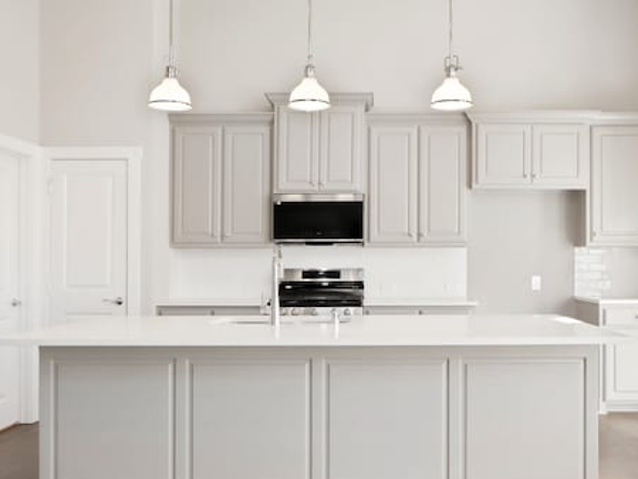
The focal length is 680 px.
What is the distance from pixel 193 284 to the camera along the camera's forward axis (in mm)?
6084

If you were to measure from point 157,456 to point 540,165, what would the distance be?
12.5 ft

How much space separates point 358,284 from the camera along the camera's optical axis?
5947 mm

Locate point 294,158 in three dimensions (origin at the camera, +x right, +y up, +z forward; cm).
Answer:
(-19, 66, 560)

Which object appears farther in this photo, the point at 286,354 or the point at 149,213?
the point at 149,213

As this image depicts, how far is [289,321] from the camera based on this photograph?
356 centimetres

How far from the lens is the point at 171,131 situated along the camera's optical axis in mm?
5781

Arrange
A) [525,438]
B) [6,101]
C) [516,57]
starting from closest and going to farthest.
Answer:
[525,438]
[6,101]
[516,57]

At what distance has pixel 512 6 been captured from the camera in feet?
19.6

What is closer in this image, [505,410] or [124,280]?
[505,410]

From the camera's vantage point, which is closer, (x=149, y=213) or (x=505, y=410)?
(x=505, y=410)

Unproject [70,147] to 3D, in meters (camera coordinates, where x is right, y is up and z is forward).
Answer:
(-1.91, 0.71, 5.45)

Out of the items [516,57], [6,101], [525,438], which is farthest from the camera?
[516,57]

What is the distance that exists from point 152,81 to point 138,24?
452 mm

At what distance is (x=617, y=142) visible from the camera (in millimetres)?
5464

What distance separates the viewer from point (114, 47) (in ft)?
17.9

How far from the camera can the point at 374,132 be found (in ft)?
18.5

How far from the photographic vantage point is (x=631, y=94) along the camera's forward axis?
19.1 ft

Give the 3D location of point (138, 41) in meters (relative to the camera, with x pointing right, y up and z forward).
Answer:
(-1.39, 1.53, 5.46)

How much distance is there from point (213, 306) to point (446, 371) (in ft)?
9.31

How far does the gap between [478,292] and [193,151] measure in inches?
107

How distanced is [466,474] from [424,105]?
3.72 meters

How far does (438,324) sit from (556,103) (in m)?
3.39
